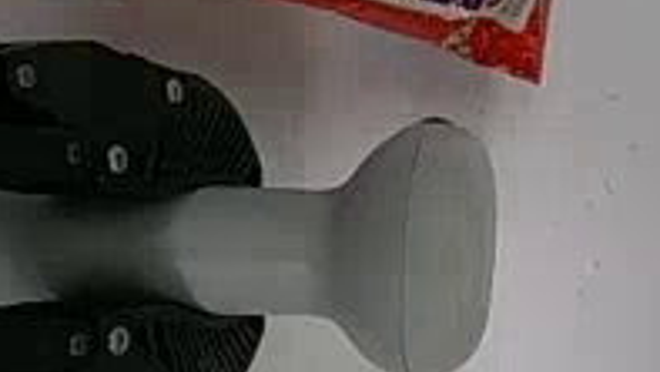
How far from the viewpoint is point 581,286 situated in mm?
326

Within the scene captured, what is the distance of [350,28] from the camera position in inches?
10.77

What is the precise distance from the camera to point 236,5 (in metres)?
0.260

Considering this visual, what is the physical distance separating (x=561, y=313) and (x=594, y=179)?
0.065 meters

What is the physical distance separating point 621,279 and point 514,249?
67 millimetres

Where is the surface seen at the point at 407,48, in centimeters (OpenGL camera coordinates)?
(3.0, 5.2, -28.1)

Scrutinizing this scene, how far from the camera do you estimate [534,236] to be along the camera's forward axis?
1.027 ft

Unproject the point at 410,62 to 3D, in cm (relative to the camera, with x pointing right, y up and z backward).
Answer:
(3.1, 4.7, -28.3)

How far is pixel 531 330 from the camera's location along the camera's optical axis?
32.1 centimetres

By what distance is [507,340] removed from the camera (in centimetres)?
31.7

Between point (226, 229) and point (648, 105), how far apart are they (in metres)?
0.221

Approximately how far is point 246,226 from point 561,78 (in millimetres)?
174

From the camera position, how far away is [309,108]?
274 mm

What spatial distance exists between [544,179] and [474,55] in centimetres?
7.3

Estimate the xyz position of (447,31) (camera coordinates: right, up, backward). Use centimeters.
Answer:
(4.1, 5.3, -25.3)

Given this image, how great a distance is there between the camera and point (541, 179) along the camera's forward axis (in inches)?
12.19

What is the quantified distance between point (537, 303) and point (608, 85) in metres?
0.104

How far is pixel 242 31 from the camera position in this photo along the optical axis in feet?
0.861
